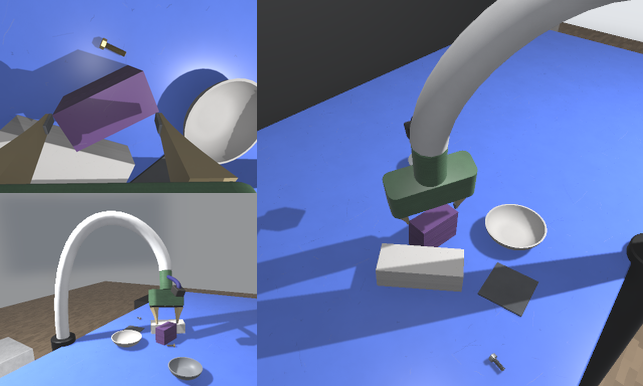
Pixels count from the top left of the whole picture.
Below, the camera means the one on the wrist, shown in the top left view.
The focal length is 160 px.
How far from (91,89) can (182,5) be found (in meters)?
0.13

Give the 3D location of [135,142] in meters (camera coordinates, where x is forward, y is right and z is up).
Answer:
(0.209, 0.009, -0.059)

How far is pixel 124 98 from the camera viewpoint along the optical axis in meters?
0.13

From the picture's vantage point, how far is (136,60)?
0.18m

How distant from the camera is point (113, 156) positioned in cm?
17.0

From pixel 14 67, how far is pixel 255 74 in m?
0.28

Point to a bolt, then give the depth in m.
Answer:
(111,47), 0.166 m

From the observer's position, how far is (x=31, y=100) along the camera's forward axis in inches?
6.62

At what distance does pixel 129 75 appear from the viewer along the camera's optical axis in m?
0.13

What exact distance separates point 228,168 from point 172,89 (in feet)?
0.54

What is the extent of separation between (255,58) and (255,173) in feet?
0.62

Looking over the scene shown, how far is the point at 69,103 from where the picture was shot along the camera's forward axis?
0.441 ft

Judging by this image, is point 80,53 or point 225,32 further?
point 225,32

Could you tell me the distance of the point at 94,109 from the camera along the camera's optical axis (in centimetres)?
12.8

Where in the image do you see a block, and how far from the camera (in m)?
(105, 107), 0.130 m

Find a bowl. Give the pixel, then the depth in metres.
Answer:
(227, 119), 0.226 metres

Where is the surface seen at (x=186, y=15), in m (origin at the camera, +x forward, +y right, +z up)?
(0.182, 0.061, 0.084)

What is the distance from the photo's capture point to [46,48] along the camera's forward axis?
15.9 centimetres
